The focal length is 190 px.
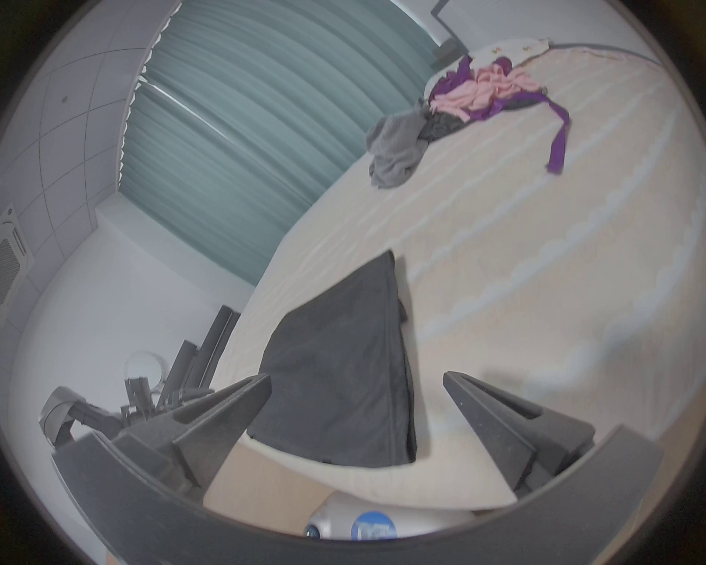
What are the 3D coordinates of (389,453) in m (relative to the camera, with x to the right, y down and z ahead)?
(0.027, 0.125, 0.109)

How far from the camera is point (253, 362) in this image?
44.7 centimetres

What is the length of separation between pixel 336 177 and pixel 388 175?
1.350 metres

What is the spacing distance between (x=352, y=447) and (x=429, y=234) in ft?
0.781

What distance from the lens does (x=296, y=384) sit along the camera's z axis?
9.11 inches

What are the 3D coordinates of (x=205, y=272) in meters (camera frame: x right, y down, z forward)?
(-1.962, -0.142, 2.147)

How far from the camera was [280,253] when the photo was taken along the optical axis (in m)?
1.163

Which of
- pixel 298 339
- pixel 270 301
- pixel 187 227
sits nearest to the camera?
pixel 298 339

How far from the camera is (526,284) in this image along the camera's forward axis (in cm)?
11.0

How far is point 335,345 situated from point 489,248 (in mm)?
192

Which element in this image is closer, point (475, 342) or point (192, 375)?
point (475, 342)

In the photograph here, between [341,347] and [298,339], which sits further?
[298,339]

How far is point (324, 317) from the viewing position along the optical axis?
272 millimetres

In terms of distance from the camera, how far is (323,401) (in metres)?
0.183

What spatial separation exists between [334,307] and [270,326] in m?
0.320

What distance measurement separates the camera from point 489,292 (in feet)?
0.431

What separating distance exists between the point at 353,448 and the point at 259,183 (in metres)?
1.985

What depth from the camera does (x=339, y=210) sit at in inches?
24.83

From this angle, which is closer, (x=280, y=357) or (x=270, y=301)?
(x=280, y=357)

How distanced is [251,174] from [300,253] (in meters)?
1.407

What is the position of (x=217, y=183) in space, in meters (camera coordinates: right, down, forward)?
(-1.363, -0.997, 1.530)

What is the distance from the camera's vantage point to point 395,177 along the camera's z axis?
0.357m

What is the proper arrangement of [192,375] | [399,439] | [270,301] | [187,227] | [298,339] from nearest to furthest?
[399,439]
[298,339]
[270,301]
[192,375]
[187,227]
